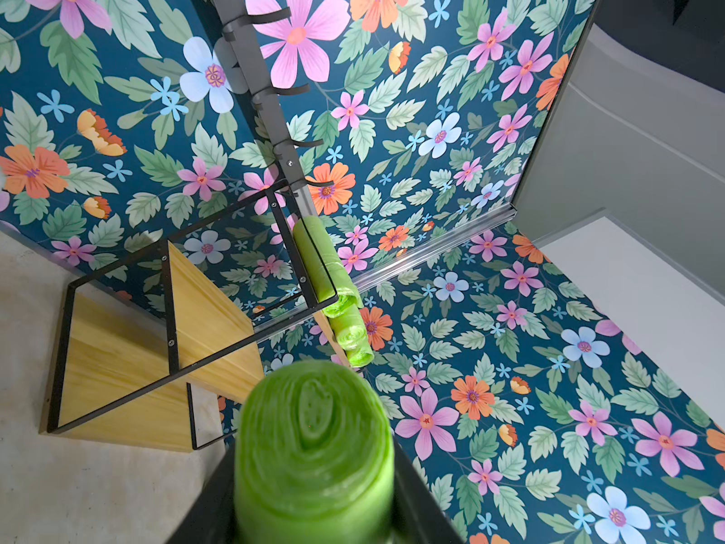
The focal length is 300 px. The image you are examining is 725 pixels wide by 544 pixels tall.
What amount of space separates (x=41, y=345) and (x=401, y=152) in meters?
0.636

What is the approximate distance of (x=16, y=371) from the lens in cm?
29.4

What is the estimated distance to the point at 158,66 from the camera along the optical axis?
345 millimetres

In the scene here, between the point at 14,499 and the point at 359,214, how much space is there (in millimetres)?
648

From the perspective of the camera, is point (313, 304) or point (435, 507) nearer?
point (435, 507)

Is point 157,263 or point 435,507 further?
point 157,263

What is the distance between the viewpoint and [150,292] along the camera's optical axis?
580 mm

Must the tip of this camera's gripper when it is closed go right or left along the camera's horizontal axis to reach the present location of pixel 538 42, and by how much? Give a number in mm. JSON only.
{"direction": "right", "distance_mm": 301}

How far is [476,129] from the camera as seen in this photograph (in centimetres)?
64.9

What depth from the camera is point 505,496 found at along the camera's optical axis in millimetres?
663

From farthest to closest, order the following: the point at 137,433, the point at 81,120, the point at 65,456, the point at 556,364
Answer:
the point at 556,364
the point at 137,433
the point at 81,120
the point at 65,456

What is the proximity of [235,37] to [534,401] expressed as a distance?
2.747 feet

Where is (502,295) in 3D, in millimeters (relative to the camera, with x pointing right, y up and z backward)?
(357, -59, -857)

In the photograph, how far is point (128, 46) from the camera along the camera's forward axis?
1.045 ft

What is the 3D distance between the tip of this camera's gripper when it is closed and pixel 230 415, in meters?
0.824

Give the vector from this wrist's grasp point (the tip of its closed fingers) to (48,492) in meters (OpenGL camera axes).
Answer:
(-0.329, -0.176, -0.190)

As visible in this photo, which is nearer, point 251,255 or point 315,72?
point 315,72

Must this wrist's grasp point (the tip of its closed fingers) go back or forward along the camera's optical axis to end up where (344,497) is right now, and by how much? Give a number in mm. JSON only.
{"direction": "back", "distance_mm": 32}

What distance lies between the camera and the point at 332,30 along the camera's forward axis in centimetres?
40.1

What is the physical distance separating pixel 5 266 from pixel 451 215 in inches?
34.69

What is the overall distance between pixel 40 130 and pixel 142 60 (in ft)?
0.503

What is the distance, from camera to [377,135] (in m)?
0.558

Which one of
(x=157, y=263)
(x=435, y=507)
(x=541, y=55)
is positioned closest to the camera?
(x=435, y=507)

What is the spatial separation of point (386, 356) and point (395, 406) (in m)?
0.118

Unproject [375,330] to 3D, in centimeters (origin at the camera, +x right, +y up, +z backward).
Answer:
(2.8, -15.4, -85.7)

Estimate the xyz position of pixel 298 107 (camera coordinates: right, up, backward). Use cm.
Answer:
(-10.2, 23.6, -46.0)

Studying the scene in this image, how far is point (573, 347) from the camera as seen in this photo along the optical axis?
0.779 m
